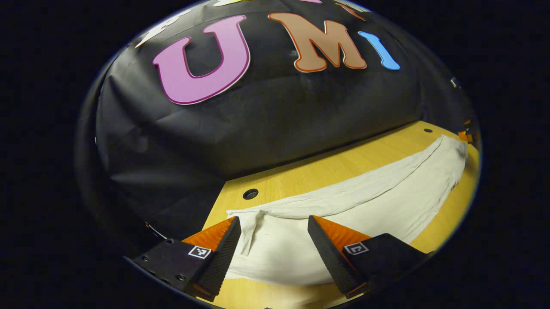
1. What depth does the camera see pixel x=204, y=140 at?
That's 38.4 cm.
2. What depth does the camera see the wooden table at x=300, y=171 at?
That's 42.9 cm.
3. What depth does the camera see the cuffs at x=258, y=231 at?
That's 23.3 cm.
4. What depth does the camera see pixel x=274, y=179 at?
That's 43.5 cm.
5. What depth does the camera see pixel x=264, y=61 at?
That's 27.6 cm.
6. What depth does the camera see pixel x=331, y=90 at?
That's 34.3 cm.
